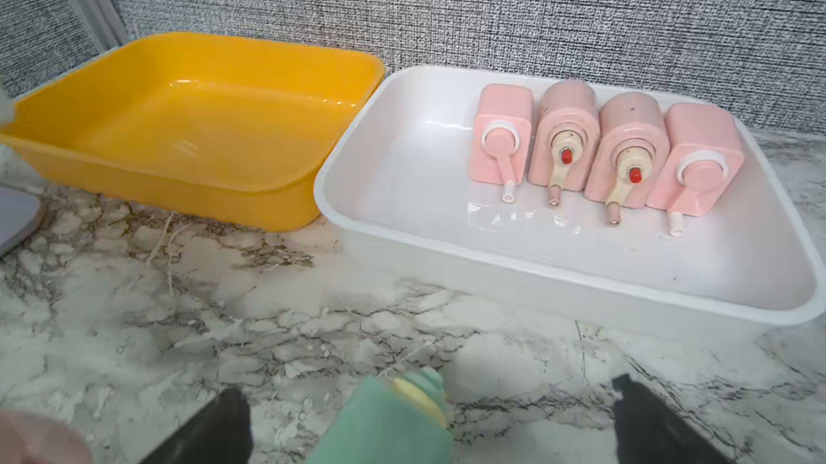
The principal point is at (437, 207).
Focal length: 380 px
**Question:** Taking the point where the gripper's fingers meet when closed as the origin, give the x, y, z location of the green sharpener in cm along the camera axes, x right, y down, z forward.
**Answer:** (-2.4, 5.5, 6.8)

